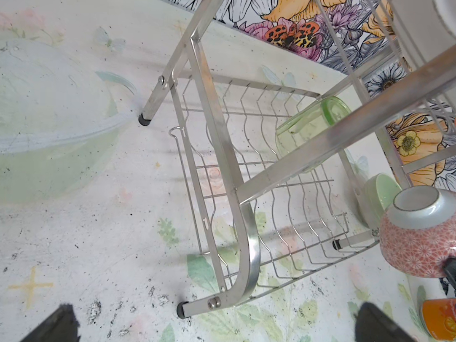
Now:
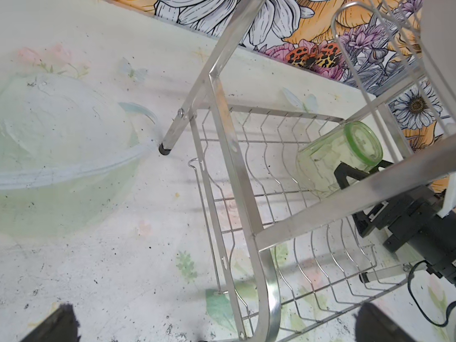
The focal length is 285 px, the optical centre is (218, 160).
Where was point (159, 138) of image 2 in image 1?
[139, 108]
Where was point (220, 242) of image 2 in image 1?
[202, 207]
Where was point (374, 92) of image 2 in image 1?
[349, 73]
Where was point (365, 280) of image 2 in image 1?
[338, 246]
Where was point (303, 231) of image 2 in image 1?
[281, 179]
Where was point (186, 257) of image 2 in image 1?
[168, 224]
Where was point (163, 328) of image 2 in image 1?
[145, 290]
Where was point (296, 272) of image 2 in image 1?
[275, 239]
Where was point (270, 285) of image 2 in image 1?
[251, 239]
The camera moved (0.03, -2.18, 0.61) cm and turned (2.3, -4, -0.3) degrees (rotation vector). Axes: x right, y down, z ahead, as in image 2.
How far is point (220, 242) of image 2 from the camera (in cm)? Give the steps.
Match in image 1: (202, 207)
Lens distortion: small, but non-square pixels can throw off triangulation
Estimated depth ≈ 27.9 cm
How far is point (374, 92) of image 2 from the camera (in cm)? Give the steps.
Match in image 1: (349, 73)
Lens distortion: small, but non-square pixels can throw off triangulation
Estimated depth ≈ 85.1 cm
